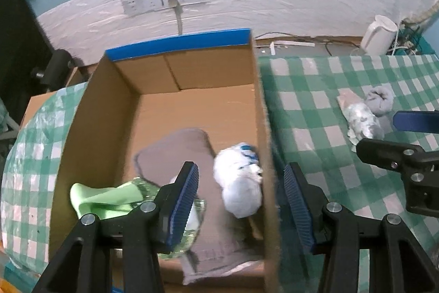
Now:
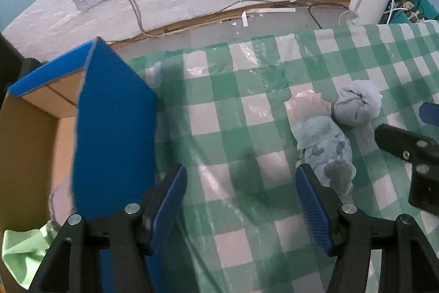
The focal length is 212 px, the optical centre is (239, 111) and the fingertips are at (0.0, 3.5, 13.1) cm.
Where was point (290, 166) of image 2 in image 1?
[343, 134]
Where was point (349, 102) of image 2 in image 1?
[374, 99]
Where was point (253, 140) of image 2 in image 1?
[321, 117]
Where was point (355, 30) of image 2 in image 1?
[374, 58]
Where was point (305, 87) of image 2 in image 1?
[346, 89]
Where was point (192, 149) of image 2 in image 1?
[286, 117]
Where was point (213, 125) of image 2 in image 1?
[296, 105]
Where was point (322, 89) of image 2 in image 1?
[356, 92]
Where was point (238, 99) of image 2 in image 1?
[309, 92]
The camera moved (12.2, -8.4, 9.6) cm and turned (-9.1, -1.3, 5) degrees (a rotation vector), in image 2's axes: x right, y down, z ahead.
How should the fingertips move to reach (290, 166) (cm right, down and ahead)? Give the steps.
In image 1: (343, 134)
Lens distortion: noticeable, but triangulation still works here
With the camera's turn undone = (343, 134) rotated by (9.1, 1.3, -5) degrees = (349, 91)
Parallax in y = 91 - 166 = -75 px
Pixels from centre = 91 - 111 = -20 px
Depth = (focal length * move down - pixels from centre * move ahead) / parallax = (212 * (-8.4) - (-20) * 9.6) / (-75) = (-1780.8 - (-192)) / (-75) = -1588.8 / (-75) = 21.2 cm
Right of the camera: about 5.3 cm
Down from the camera: about 5.7 cm
From the fingertips = (right, down, depth) - fingertips = (5.3, 5.7, 21.2) - (0.0, 3.5, 13.1) = (5.3, 2.2, 8.1) cm
Would closing now pinch that exact spot? no
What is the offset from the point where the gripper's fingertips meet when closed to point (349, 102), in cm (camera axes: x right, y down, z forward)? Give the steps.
In image 1: (374, 99)
Lens distortion: too large to triangulate
Estimated depth: about 20.7 cm
Right of the camera: about 11.9 cm
Down from the camera: about -1.0 cm
From the fingertips = (right, down, depth) - fingertips = (11.9, -1.0, 20.7) - (0.0, 3.5, 13.1) = (11.9, -4.5, 7.6) cm
Would closing now pinch that exact spot? no
